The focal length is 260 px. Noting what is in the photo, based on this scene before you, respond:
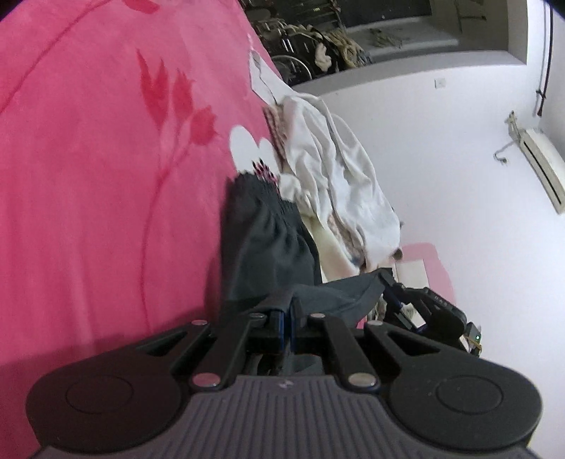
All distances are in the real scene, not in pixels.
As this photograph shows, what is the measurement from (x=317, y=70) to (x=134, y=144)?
6.788ft

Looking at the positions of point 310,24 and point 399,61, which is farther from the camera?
point 310,24

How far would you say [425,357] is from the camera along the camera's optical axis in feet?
0.210

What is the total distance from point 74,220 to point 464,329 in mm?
402

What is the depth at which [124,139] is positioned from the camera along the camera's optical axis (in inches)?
5.57

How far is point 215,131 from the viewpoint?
0.269 m

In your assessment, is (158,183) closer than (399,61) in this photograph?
Yes

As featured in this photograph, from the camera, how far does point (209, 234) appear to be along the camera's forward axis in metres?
0.218

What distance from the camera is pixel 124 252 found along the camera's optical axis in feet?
0.430

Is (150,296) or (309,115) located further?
(309,115)

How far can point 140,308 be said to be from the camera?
0.133m

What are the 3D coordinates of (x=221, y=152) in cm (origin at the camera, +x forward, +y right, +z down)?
(27.2, -6.9, -9.8)

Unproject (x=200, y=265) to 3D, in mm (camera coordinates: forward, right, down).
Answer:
(197, -66, 19)

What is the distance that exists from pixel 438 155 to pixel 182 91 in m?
2.162

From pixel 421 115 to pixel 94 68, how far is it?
210.2 centimetres

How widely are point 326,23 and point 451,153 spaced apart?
2.082 metres

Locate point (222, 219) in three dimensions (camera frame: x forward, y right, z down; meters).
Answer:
(0.244, -0.058, -0.021)

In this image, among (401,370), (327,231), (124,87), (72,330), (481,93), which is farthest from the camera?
(481,93)

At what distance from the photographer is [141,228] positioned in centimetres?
14.7

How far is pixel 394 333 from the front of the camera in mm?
86

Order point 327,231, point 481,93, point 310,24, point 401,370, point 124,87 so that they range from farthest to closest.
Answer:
point 310,24 → point 481,93 → point 327,231 → point 124,87 → point 401,370

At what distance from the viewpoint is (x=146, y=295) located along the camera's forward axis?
139 mm

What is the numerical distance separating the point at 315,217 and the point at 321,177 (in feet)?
0.288
